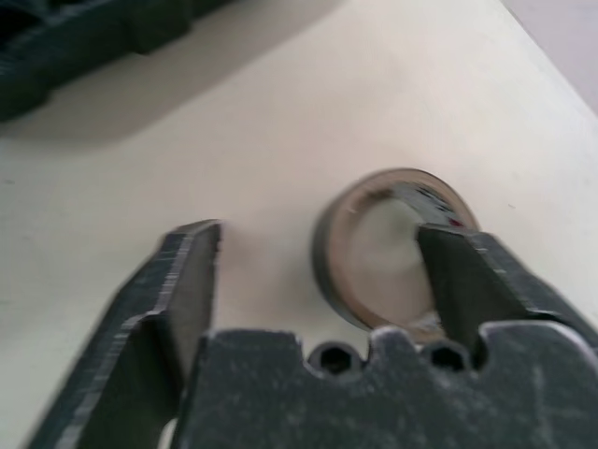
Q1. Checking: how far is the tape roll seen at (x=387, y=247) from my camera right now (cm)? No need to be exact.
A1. 12 cm.

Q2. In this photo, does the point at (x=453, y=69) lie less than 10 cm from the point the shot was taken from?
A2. Nope.

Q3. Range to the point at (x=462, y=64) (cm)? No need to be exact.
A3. 14 cm.

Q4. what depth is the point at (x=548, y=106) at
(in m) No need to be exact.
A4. 0.15 m.

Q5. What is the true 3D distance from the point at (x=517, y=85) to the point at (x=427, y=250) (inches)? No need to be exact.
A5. 4 in.

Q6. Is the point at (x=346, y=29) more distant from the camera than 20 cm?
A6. Nope.

